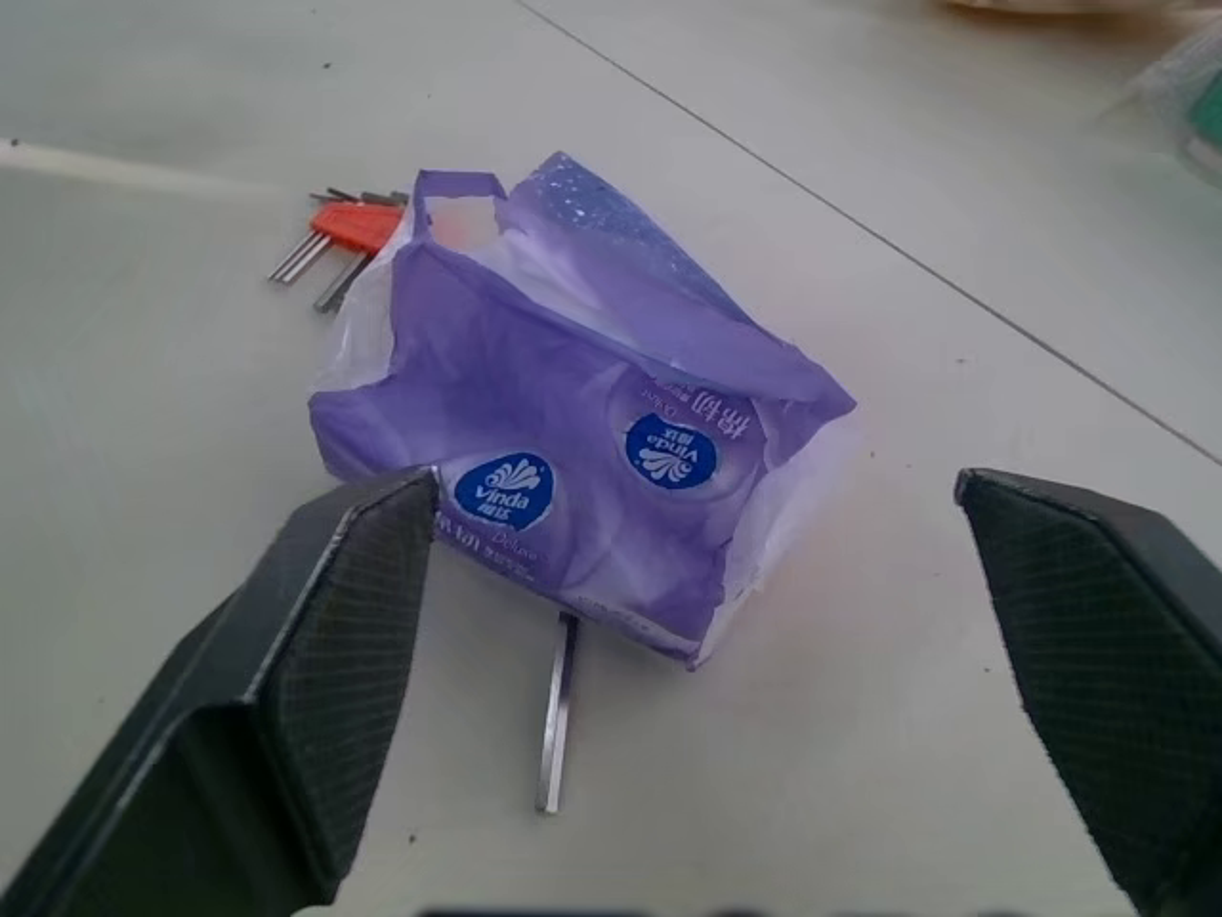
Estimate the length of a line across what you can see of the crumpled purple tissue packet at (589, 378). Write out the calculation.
Physical size ~ 10.3 cm
Opposite edges: (483, 563), (671, 239)
Apparent size = sqrt((671 - 483)**2 + (563 - 239)**2) = 375 px
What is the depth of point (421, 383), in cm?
20.1
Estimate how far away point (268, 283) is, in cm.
26.0
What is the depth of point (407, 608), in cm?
9.0
